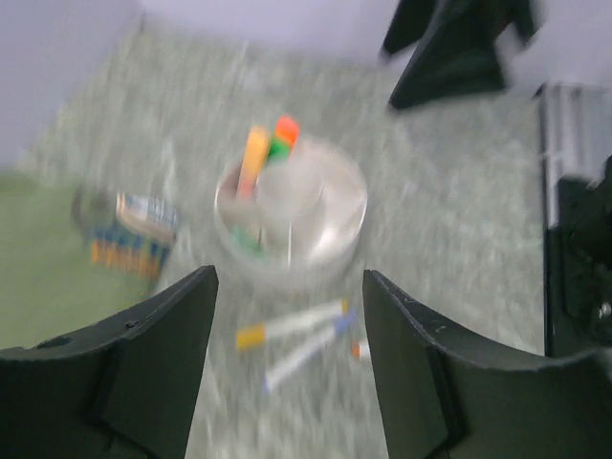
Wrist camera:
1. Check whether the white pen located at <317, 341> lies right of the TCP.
yes
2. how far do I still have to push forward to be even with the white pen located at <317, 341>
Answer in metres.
~0.078 m
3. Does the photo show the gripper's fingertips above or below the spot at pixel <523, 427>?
above
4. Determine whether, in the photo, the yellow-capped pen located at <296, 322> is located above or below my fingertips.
below
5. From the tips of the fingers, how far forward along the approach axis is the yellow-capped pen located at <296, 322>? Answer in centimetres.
~10.0 cm
